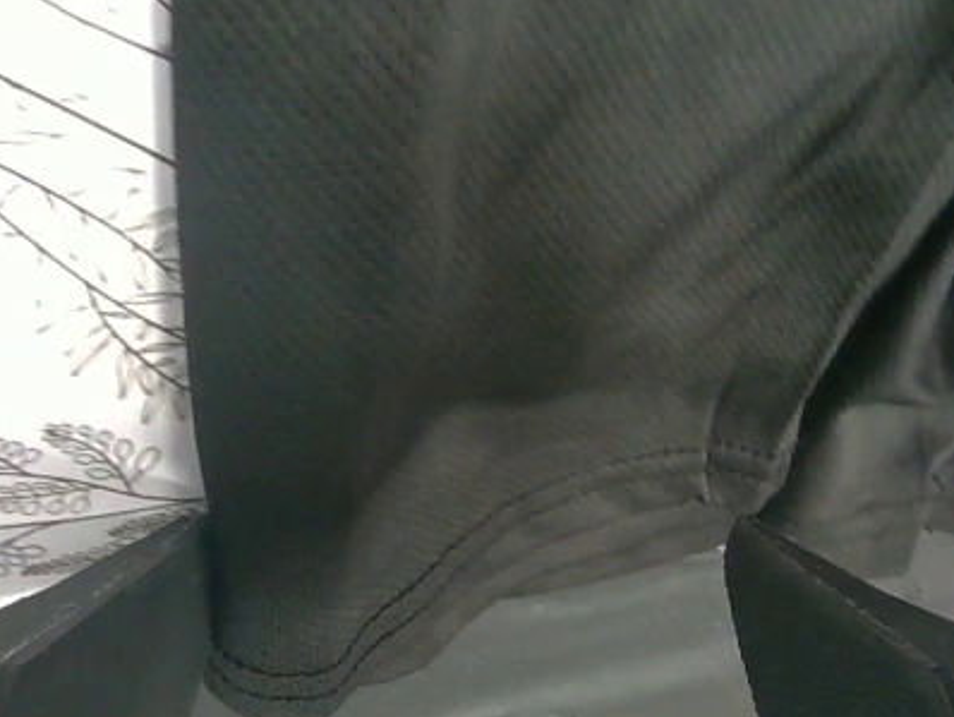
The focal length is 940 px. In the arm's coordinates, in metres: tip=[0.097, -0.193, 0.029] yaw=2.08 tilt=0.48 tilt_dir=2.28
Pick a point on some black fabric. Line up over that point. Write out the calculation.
Black fabric: pixel (648, 193)
Where the gripper would land: (429, 482)
Error right in the image ≈ 0.037 m
Error up in the image ≈ 0.044 m
Image right, in the arm's axes = (cos(yaw), sin(yaw)) = (cos(2.08), sin(2.08)) = (-0.487, 0.873)
Image up, in the arm's axes = (-sin(yaw), cos(yaw)) = (-0.873, -0.487)
Move = error right × image right + error up × image up = 0.037 × (-0.487, 0.873) + 0.044 × (-0.873, -0.487) = (-0.056, 0.011) m
New position = tip + move = (0.097, -0.193) + (-0.056, 0.011) = (0.041, -0.182) m
Distance to move = √((-0.056)² + 0.011²) = 0.057 m
Lined up to begin with (within 0.02 m)? 0.057 ≥ 0.02, so no
